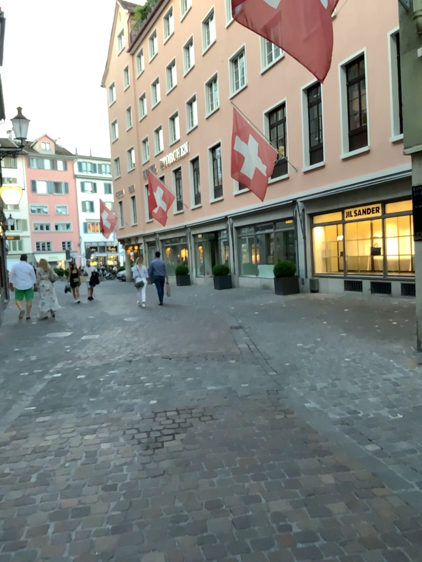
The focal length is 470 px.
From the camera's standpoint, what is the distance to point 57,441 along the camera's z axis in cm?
352

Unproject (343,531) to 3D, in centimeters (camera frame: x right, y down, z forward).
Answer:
(62, 120, 221)

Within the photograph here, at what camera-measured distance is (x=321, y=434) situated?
11.3ft

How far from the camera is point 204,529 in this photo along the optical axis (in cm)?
228

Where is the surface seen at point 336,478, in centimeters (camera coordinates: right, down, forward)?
(73, 118, 274)

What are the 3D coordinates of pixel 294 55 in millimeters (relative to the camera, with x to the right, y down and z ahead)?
(849, -2215, 4746)

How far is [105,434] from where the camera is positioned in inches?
141

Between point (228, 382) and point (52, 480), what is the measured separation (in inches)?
93.1

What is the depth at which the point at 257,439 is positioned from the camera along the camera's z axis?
11.1 feet

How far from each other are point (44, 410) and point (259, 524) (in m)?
2.64

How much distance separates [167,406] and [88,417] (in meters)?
0.69

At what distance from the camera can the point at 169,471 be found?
290 cm

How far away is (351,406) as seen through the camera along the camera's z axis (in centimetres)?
402

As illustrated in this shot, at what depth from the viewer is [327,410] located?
3.94 m

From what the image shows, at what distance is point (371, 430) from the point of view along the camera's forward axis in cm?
347
